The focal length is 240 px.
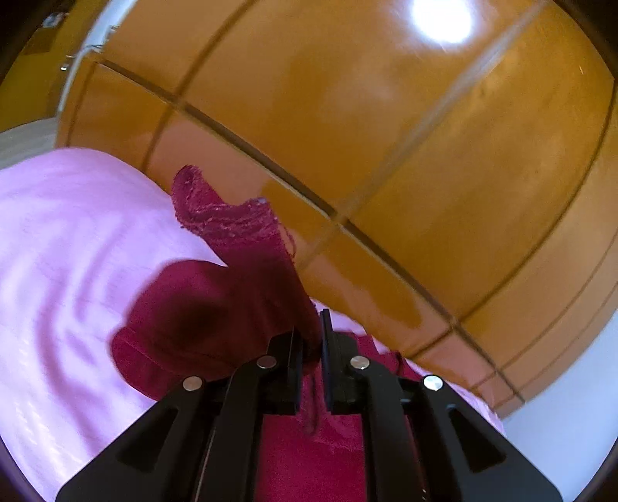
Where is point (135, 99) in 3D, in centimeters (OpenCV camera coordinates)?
(-41.2, -37.7, 35.4)

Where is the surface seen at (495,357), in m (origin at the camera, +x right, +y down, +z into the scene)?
(0.618, 0.330, 0.549)

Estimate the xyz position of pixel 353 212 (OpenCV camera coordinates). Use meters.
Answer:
(0.085, -0.084, 0.435)

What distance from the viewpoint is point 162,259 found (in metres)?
0.267

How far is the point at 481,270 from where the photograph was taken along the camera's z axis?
44.1cm

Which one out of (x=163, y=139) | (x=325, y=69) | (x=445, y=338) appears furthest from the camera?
(x=445, y=338)

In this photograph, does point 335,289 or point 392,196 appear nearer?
point 392,196

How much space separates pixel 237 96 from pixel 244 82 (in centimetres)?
3.0

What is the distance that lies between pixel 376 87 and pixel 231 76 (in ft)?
0.867

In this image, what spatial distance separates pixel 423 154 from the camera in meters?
0.364

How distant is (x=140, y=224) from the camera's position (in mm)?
270

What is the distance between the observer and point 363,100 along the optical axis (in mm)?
334

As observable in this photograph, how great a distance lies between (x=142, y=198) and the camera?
0.995ft

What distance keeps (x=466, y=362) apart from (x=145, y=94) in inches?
44.96

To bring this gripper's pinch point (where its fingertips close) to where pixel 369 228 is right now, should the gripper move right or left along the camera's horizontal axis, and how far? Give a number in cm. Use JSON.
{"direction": "right", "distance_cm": 11.8}

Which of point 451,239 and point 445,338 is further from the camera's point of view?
point 445,338

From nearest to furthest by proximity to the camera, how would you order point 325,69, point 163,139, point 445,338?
point 325,69, point 163,139, point 445,338

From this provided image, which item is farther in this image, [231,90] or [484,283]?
[484,283]

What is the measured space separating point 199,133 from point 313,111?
22.8cm

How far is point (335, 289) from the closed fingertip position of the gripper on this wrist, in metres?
0.389

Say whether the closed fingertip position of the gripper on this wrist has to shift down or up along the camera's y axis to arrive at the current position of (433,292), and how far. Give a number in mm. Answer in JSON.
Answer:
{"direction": "down", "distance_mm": 44}

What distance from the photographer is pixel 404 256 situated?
1.508ft

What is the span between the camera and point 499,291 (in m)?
0.453

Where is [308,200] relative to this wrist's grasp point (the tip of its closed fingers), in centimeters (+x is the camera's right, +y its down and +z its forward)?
(-0.1, -14.1, 30.5)

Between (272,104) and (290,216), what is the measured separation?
0.719ft

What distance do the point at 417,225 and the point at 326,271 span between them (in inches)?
8.25

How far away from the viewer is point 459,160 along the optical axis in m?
0.353
